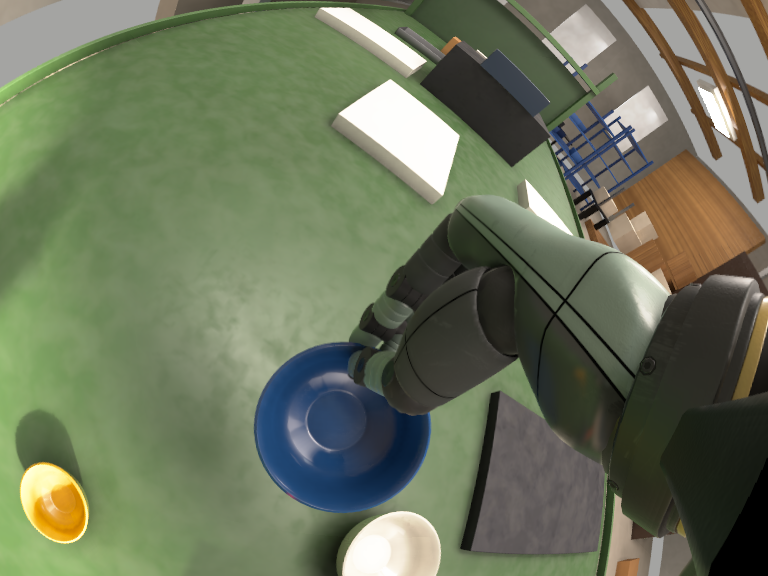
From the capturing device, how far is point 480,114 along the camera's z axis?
45.66 inches

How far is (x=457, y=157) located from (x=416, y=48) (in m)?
1.071

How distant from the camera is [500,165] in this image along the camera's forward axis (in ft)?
3.952

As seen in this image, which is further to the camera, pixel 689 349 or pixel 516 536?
pixel 516 536

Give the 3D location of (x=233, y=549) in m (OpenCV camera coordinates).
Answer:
(-0.164, 0.284, 0.236)

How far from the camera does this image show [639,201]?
6.787 metres

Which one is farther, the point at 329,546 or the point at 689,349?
the point at 329,546

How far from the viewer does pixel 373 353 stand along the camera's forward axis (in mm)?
162

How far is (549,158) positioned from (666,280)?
3952 millimetres

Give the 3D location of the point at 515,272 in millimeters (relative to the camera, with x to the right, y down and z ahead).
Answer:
(38, -4, 86)

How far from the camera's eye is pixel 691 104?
4.272 m

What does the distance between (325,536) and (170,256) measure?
1.303 ft

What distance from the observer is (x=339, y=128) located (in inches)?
25.35

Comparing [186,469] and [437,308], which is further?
[186,469]

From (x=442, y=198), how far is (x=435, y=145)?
17.1cm

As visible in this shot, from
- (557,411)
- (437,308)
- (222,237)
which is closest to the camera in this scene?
(557,411)

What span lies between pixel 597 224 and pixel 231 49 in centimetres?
712.1

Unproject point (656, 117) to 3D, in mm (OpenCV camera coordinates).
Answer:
(7524, -4708, 5580)

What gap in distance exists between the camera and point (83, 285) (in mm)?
255

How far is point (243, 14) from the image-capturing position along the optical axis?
2.258ft

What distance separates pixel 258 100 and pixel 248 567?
2.556 ft

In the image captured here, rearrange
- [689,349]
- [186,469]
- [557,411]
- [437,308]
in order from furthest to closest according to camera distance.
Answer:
[186,469] → [437,308] → [557,411] → [689,349]

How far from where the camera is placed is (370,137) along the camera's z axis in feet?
2.108
